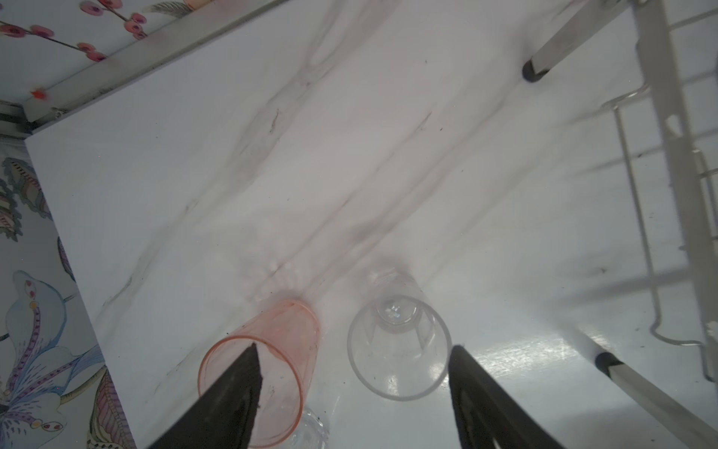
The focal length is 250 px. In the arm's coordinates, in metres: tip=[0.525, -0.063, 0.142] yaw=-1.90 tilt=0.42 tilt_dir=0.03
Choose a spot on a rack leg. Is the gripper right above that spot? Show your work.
Rack leg: pixel (574, 33)
Spot straight below the gripper: (375, 267)
Offset right in the image ≈ 0.116 m
Offset up in the image ≈ 0.145 m
Image right, in the arm's axes = (cos(yaw), sin(yaw)) = (cos(-1.90), sin(-1.90)) = (-0.323, -0.946)
Image up, in the arm's axes = (-sin(yaw), cos(yaw)) = (0.946, -0.323)
Move = offset right × image right + offset up × image up = 0.116 × (-0.323, -0.946) + 0.145 × (0.946, -0.323) = (0.100, -0.157) m
New position = tip + move = (0.525, -0.063) + (0.100, -0.157) = (0.625, -0.220) m
Distance to move = √(0.100² + (-0.157)²) = 0.186 m
Lined up (within 0.02 m)? 0.186 ≥ 0.02, so no
